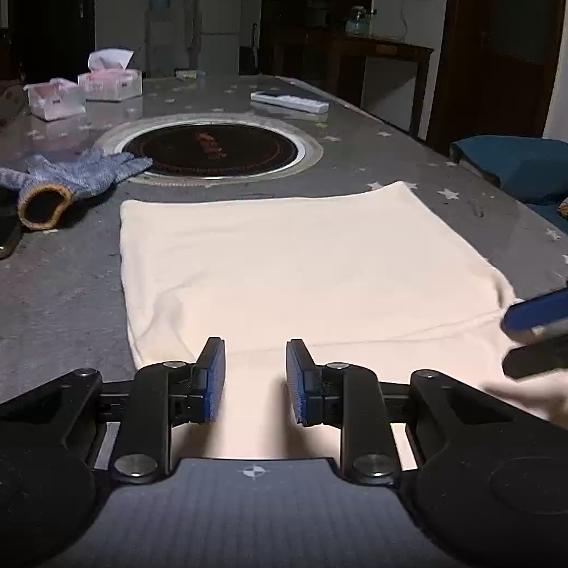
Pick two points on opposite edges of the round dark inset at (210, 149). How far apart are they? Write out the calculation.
Physical span ~ 23.8 cm
Opposite edges: (123, 149), (299, 149)
Span in the image = 299 - 123 = 176 px
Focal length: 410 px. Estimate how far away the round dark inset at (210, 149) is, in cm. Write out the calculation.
Depth = focal length * physical span / span in the image = 410 * 23.8 / 176 = 55.4 cm
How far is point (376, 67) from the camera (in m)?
2.807
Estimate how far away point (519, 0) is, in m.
1.596
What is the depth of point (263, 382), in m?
0.198
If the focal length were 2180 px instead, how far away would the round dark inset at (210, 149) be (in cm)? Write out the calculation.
Depth = focal length * physical span / span in the image = 2180 * 23.8 / 176 = 294.8 cm
